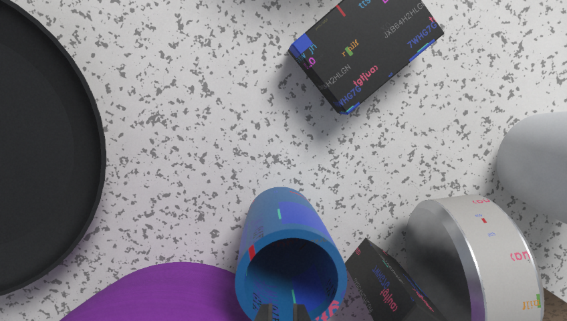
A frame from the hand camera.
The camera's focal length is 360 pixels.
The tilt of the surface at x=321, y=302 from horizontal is 90°.
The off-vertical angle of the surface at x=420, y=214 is 0°.
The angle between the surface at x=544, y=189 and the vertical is 3°.
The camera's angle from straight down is 10°.
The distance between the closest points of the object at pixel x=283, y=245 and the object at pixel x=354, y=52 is 2.1 inches.
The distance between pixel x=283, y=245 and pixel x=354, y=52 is 5.0 inches.
